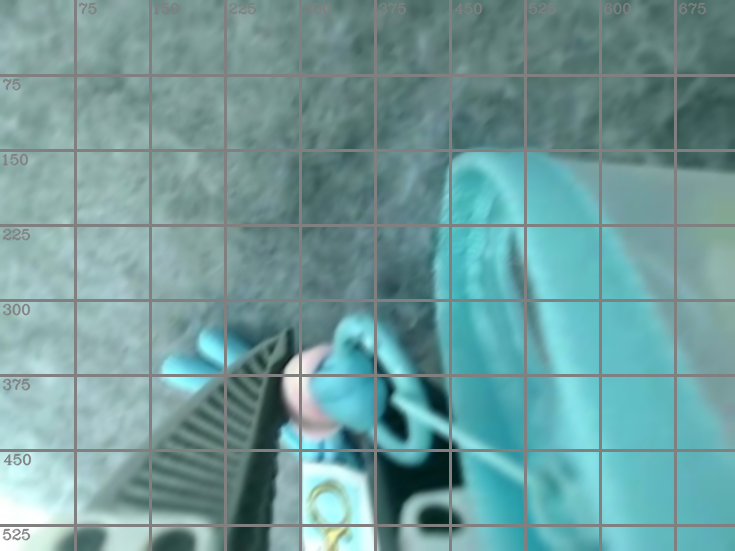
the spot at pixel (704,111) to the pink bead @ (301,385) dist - 4.2 inches
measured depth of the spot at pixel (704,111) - 4.4 inches
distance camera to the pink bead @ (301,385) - 4.8 inches
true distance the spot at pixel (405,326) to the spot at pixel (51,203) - 3.6 inches
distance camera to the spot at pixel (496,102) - 4.5 inches
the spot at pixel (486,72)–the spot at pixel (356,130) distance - 1.2 inches
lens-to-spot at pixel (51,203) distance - 4.9 inches
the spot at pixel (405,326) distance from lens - 5.1 inches
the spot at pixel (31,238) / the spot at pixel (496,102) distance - 4.5 inches
